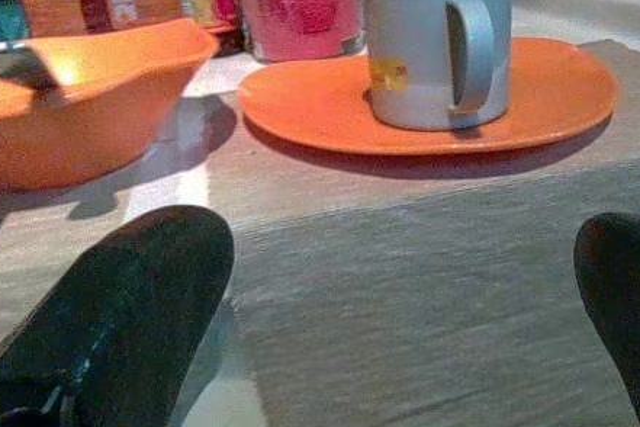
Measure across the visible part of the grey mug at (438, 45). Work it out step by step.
Actual span ~ 7.3 cm
Edge pixels: (367, 48), (510, 43)
Span in pixels = sqrt((510 - 367)**2 + (48 - 43)**2) = 143 px
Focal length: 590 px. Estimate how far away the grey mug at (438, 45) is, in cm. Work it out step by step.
Distance from the camera = focal length * actual span / span in pixels = 590 * 7.3 / 143 = 30.1 cm
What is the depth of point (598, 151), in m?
0.279
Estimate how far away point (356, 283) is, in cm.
26.7
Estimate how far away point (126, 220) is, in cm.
25.7
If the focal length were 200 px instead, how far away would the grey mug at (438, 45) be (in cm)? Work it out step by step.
Distance from the camera = focal length * actual span / span in pixels = 200 * 7.3 / 143 = 10.2 cm
